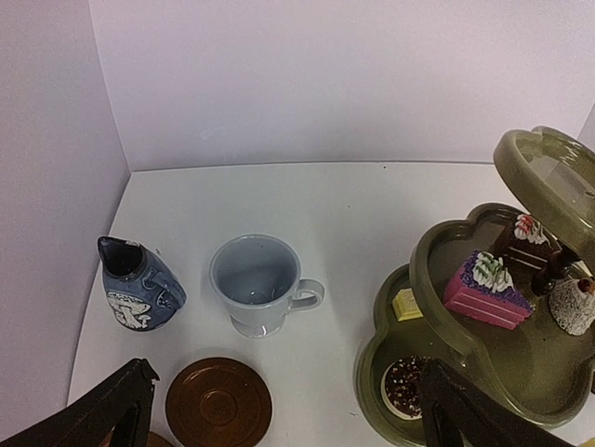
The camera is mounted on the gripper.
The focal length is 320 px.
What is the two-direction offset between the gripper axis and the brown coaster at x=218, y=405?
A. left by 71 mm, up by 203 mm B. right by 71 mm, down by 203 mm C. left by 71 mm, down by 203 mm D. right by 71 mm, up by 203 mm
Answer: C. left by 71 mm, down by 203 mm
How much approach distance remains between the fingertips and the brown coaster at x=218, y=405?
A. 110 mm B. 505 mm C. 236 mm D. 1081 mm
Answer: A. 110 mm
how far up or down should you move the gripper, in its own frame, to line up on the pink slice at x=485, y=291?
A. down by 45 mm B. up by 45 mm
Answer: A. down by 45 mm
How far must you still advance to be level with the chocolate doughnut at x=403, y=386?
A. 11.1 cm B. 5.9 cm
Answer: A. 11.1 cm
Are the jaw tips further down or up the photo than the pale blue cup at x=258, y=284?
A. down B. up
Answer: A. down
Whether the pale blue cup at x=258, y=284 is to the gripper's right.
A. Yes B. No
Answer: B. No
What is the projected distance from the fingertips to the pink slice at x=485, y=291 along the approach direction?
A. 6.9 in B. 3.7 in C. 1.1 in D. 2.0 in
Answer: B. 3.7 in
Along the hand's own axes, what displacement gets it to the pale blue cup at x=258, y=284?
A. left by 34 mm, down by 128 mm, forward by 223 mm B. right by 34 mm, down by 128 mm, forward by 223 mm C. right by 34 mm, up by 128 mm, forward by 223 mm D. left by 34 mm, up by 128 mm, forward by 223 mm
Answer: A. left by 34 mm, down by 128 mm, forward by 223 mm
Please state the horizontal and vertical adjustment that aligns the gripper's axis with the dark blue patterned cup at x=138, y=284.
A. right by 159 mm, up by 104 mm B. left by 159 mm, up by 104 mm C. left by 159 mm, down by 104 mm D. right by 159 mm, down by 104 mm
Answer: C. left by 159 mm, down by 104 mm
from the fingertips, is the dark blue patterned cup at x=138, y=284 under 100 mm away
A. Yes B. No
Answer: B. No
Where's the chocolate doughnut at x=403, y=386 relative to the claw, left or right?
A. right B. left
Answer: A. right
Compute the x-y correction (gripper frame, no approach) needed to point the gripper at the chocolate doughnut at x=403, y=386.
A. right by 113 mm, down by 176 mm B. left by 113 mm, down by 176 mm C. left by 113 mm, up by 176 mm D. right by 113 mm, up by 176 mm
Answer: A. right by 113 mm, down by 176 mm
